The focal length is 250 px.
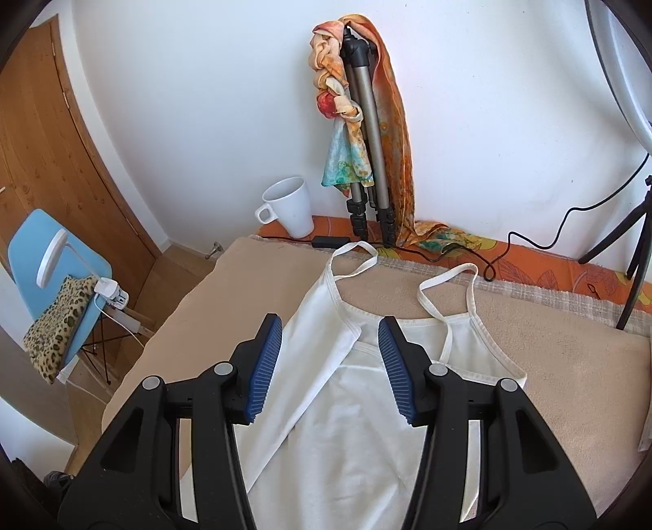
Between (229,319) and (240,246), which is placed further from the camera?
(240,246)

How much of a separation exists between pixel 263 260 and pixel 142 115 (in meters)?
0.716

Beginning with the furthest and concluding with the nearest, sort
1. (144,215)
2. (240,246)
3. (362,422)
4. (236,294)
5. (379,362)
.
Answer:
(144,215)
(240,246)
(236,294)
(379,362)
(362,422)

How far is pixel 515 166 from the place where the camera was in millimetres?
239

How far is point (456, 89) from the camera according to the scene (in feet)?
0.713

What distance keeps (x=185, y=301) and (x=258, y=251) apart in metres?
0.174

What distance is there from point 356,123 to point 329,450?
1.150ft

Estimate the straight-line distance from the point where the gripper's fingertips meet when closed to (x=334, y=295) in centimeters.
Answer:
18.8

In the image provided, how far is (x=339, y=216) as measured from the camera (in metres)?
0.488

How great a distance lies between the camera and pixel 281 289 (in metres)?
0.378

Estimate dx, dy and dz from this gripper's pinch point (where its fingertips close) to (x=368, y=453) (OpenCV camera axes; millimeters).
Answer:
(37, 144, 49)

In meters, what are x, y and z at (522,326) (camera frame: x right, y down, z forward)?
(0.228, 0.080, 0.221)

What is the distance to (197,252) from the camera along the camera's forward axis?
121.4 centimetres

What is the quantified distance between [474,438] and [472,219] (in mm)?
297

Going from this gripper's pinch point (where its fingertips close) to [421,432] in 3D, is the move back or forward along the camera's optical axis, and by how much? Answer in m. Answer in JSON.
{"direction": "forward", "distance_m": 0.047}

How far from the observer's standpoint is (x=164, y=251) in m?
1.400

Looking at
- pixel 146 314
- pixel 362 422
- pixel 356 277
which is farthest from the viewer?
pixel 146 314

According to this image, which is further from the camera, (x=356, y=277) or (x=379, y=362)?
(x=356, y=277)

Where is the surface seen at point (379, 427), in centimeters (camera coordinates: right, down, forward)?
(4.8, 16.0, 19.5)

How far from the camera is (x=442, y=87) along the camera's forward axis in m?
0.225

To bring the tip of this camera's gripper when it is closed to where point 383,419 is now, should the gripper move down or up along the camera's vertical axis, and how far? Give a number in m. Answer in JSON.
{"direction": "down", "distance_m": 0.117}

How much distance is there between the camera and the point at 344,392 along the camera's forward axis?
232mm

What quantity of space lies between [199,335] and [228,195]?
42.1 cm

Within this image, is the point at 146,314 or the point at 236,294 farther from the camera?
the point at 146,314

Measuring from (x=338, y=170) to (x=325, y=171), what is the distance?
16 millimetres

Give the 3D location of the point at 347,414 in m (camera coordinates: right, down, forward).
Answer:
(0.020, 0.155, 0.214)

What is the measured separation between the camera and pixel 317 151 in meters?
0.396
